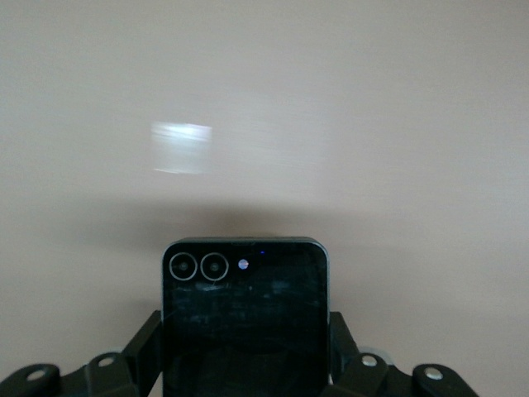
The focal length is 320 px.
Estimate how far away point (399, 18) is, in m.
0.200
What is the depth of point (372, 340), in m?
0.215
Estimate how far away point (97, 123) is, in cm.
19.3
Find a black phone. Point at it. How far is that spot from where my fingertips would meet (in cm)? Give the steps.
Where the fingertips would meet: pixel (247, 323), depth ≈ 16.4 cm
Black phone: pixel (245, 305), depth ≈ 13.2 cm
Forward = object depth - fingertip depth = 13.2 - 16.4 = -3.2 cm
Right of the fingertips ≈ 0.1 cm
Down from the fingertips ≈ -2.0 cm
Total distance = √(forward² + right² + down²) = √((-3.2)² + 0.1² + (-2.0)²) = 3.8 cm
